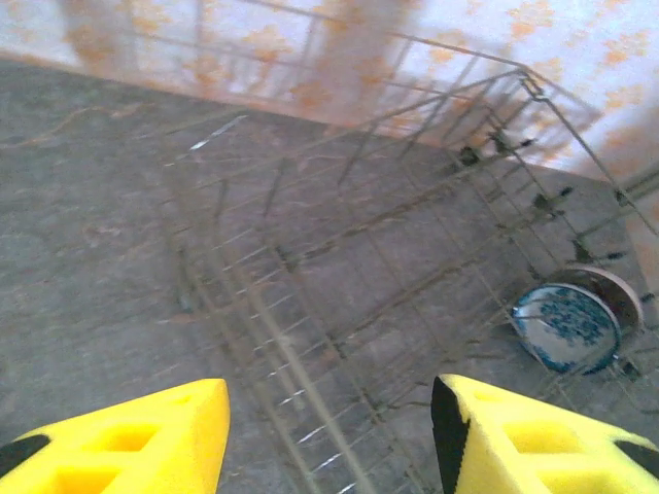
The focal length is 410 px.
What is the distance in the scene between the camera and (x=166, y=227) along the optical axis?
470 millimetres

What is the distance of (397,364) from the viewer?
19.07 inches

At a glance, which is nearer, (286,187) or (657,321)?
(286,187)

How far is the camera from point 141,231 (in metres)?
0.46

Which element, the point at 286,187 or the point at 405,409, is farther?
the point at 286,187

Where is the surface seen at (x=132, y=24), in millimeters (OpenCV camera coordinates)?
(-226, -264, 472)

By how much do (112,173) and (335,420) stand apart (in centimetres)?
38.3

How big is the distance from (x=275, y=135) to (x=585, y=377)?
545mm

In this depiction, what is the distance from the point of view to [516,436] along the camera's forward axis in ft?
0.23

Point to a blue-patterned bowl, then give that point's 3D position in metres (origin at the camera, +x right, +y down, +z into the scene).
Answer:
(566,327), at (0.313, 0.103, 0.518)

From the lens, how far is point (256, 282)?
47.6cm

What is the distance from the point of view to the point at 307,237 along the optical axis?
0.52m

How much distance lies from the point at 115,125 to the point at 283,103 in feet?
0.74

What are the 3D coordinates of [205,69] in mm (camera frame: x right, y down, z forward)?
(-157, -235, 530)

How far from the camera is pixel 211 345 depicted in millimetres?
433

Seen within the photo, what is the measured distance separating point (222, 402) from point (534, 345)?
0.53 meters

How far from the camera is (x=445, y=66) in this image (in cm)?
52.9

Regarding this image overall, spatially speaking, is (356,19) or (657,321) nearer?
(356,19)
